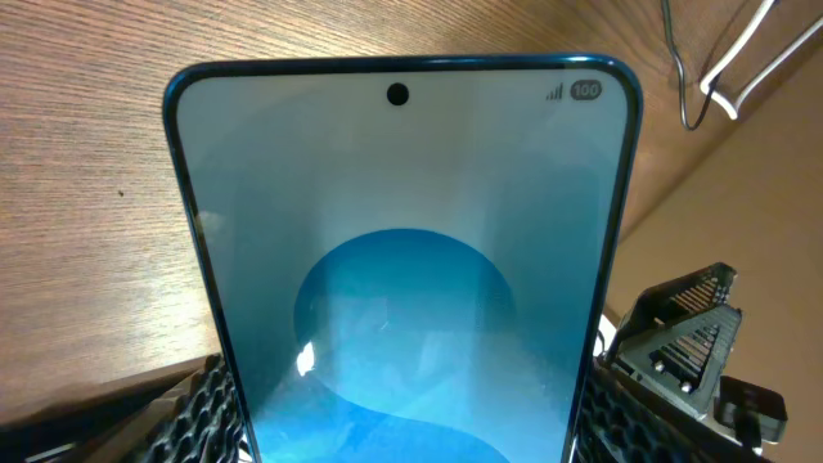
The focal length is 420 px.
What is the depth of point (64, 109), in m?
0.141
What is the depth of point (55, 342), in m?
0.208
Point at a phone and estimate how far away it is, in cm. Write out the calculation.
Pixel: (404, 184)
Edge pixels: (199, 258), (611, 258)
Size in pixels = 611 − 199 = 412 px
Actual size ≈ 7.7 cm
Depth = focal length × actual size / size in pixels = 420 × 7.7 / 412 = 7.8 cm
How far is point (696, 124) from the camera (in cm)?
54.5
